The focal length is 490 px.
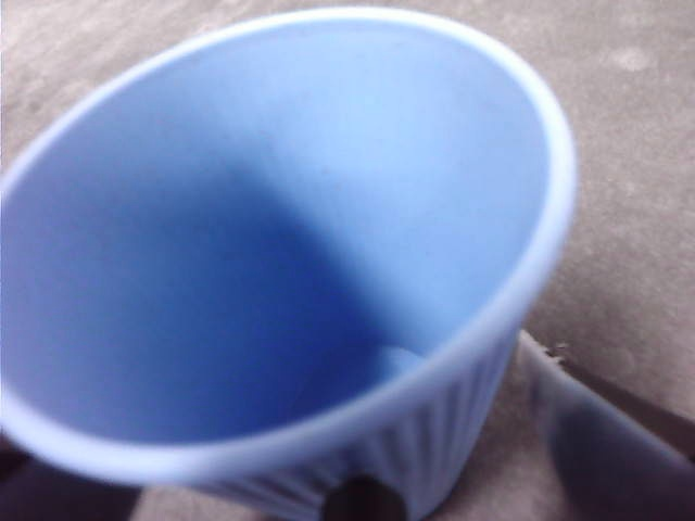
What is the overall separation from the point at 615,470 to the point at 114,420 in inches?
3.49

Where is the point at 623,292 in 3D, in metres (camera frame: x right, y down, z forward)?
(0.089, 0.011, 0.164)

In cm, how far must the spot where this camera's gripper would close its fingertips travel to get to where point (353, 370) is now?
2.6

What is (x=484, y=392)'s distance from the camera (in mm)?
78

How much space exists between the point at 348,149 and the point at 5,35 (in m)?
0.408

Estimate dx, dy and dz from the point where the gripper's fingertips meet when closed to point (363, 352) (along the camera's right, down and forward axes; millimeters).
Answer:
(2, 5, 27)

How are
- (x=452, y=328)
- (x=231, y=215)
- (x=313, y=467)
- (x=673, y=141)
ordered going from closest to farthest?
(x=313, y=467), (x=231, y=215), (x=452, y=328), (x=673, y=141)

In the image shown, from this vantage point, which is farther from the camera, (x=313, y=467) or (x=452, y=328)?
(x=452, y=328)

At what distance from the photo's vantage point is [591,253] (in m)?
0.175

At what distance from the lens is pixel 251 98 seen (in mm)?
97

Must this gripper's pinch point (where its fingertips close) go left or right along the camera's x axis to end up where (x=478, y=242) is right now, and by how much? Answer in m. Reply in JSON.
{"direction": "right", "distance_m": 0.025}

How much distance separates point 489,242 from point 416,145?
2.4 cm

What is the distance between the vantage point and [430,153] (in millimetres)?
98

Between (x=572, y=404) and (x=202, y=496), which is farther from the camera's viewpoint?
(x=202, y=496)

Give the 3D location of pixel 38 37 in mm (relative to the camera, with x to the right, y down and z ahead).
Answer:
(-235, -164, 361)

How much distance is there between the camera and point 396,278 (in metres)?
0.133

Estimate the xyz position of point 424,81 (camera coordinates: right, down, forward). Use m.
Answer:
(0.012, -0.032, 0.088)

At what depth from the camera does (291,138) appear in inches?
4.13

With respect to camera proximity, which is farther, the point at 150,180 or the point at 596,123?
the point at 596,123

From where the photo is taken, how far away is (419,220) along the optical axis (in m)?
0.113

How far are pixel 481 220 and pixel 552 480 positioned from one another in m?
0.083

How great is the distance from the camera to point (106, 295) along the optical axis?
0.091m

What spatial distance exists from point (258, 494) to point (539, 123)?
0.063 meters

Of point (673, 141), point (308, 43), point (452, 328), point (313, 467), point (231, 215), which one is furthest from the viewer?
point (673, 141)

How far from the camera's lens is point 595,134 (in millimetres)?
211

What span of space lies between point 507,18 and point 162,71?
24.4 cm

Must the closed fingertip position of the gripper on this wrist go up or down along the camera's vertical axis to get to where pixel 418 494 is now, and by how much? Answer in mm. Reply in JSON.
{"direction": "down", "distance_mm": 21}
